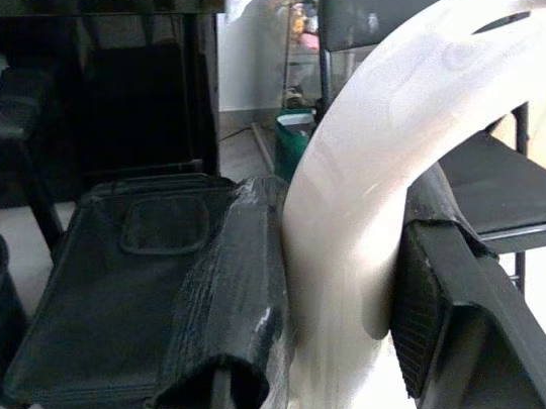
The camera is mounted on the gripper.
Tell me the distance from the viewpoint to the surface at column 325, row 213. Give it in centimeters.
6.3 centimeters
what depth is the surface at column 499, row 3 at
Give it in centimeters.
6.3 centimeters
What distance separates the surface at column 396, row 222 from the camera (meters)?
0.062 meters
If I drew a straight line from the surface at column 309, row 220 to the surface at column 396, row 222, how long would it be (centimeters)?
1.3 centimeters
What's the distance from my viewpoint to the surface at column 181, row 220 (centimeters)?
85.0 centimeters
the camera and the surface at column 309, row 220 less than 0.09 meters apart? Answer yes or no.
Yes
